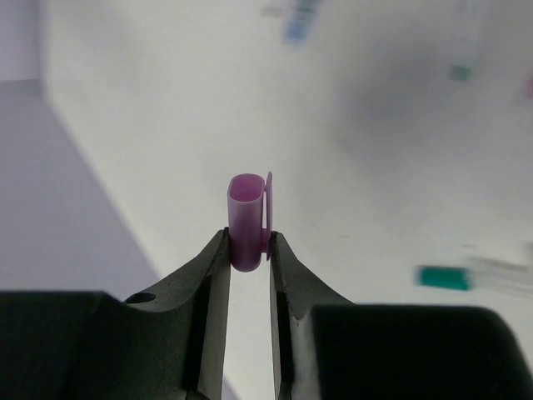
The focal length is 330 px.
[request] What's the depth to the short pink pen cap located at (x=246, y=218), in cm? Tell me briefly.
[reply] Roughly 12.8 cm from the viewpoint.
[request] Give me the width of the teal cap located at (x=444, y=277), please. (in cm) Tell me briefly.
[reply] Probably around 1.4 cm.
